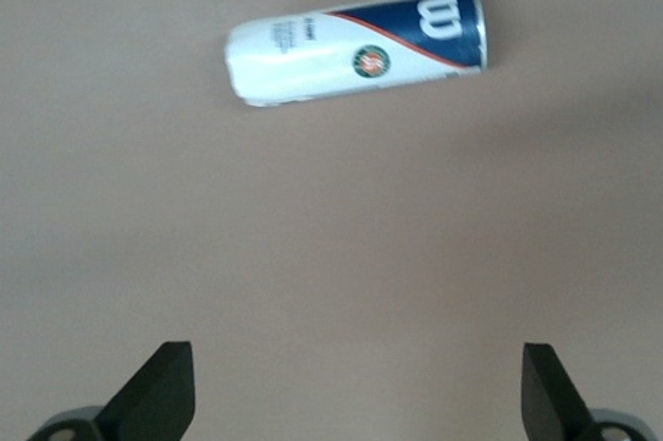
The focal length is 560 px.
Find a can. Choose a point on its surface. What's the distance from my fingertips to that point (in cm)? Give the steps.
Where the fingertips would meet: pixel (358, 375), depth ≈ 16.4 cm
Can: pixel (415, 36), depth ≈ 44.1 cm
Forward = object depth − fingertip depth = 44.1 − 16.4 = 27.7 cm
Right of the fingertips ≈ 2.8 cm
Down from the fingertips ≈ -16.3 cm
Straight-line distance = √(forward² + right² + down²) = √(27.7² + 2.8² + (-16.3)²) = 32.3 cm
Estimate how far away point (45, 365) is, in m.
0.61
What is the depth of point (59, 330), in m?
0.60
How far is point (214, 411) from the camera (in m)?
0.62
